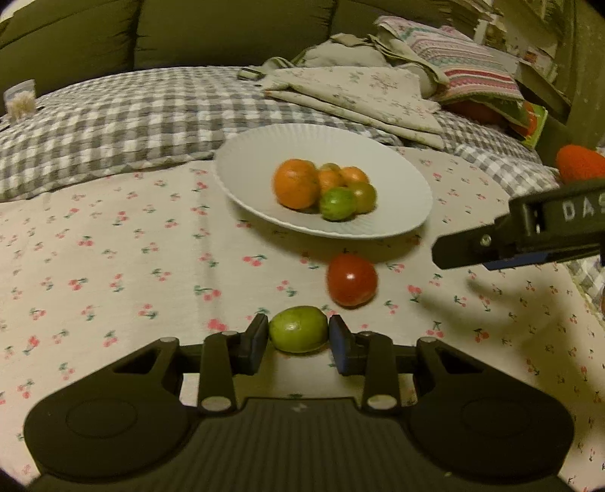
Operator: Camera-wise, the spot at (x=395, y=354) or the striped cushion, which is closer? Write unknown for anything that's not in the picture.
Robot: spot at (x=395, y=354)
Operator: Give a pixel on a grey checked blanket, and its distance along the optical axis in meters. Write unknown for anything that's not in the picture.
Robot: (x=113, y=117), 0.265 meters
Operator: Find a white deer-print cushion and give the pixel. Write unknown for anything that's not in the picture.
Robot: unknown
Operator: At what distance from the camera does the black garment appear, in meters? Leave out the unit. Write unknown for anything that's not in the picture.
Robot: unknown
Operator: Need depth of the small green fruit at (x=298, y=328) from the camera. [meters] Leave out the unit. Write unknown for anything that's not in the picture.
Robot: 0.142
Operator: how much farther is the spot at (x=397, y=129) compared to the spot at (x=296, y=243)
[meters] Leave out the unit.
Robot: 0.145
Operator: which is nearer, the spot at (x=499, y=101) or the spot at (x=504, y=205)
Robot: spot at (x=504, y=205)
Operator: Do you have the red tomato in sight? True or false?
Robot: True.
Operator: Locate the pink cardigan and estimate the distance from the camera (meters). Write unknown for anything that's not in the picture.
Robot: unknown
